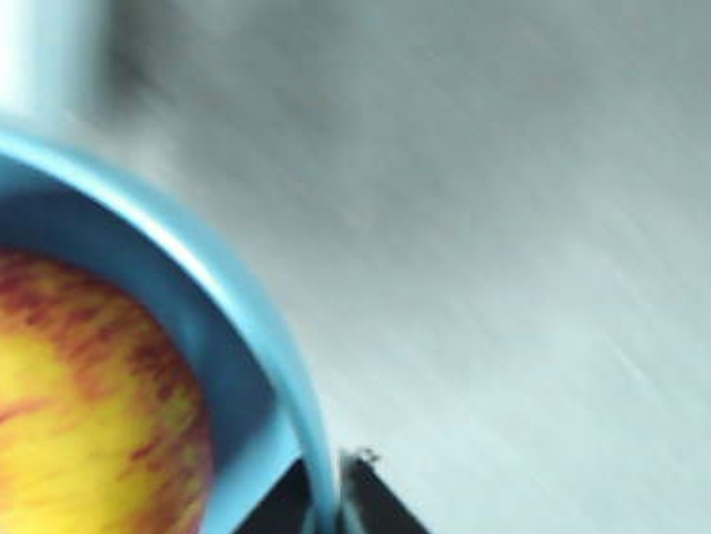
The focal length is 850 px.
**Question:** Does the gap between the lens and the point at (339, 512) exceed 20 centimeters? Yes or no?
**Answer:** No

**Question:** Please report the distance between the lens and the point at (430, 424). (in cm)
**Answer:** Approx. 25.4 centimeters

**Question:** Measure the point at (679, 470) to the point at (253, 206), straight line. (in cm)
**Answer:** Approx. 14.4 centimeters

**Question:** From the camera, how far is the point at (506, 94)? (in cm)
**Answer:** Approx. 24.3 centimeters

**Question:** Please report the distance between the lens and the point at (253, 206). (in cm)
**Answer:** Approx. 25.8 centimeters

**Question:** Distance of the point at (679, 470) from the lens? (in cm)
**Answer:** Approx. 24.2 centimeters

